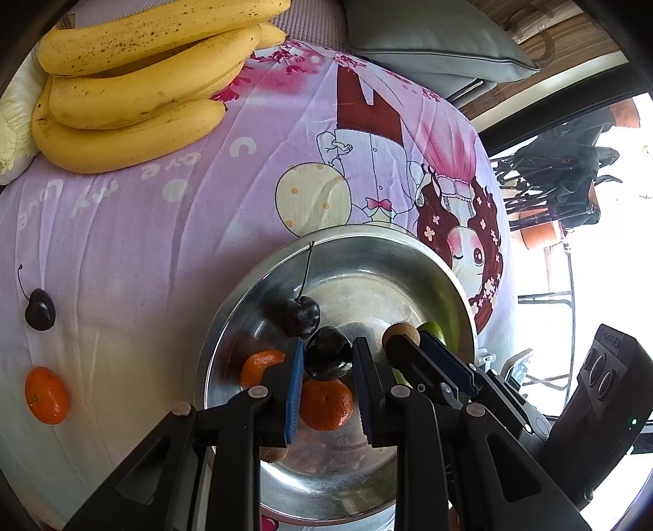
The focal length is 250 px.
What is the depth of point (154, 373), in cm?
12.4
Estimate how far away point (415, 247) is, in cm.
17.8
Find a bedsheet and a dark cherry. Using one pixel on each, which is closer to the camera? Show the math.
Bedsheet: pixel (323, 139), depth ≈ 19.2 cm
Dark cherry: pixel (327, 354), depth ≈ 12.6 cm
Compare the depths: 12.6 < 19.2
Answer: dark cherry
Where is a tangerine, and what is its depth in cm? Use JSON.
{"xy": [261, 356], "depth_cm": 13.8}
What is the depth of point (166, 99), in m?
0.100
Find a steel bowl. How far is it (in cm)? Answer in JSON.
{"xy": [372, 277], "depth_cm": 19.2}
